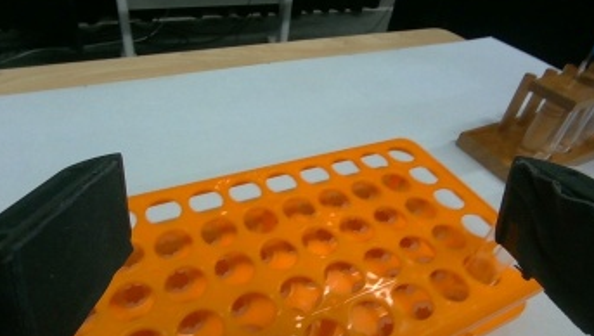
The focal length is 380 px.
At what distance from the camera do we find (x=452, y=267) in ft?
0.622

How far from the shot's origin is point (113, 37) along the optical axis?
6.114 feet

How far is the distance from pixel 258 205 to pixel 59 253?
5.64 inches

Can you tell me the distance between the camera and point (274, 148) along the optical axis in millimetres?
323

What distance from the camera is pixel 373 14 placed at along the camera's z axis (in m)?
2.605

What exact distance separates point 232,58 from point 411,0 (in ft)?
4.082

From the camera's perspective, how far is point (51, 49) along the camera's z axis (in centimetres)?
166.2

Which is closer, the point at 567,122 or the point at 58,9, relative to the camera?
the point at 567,122

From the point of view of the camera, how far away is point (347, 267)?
0.605 feet

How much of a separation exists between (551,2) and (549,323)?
1098 mm

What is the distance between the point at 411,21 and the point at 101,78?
4.575ft

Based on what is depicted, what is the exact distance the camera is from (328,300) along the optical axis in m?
0.167

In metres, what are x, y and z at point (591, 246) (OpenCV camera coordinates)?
(0.050, 0.013, 0.067)

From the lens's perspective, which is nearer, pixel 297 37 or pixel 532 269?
pixel 532 269

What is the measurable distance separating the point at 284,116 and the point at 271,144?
0.154 ft

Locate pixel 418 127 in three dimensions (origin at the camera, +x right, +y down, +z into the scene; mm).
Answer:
(120, -41, 378)

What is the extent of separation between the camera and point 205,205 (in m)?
0.215

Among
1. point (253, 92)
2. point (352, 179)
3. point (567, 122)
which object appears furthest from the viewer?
point (253, 92)

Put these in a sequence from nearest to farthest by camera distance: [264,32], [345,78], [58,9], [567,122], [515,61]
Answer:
[567,122] → [345,78] → [515,61] → [58,9] → [264,32]

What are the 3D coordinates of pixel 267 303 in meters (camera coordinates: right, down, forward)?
(-0.013, 0.058, 0.163)

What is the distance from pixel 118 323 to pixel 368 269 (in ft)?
0.366

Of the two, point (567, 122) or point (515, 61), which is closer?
point (567, 122)

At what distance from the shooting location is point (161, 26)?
6.567ft
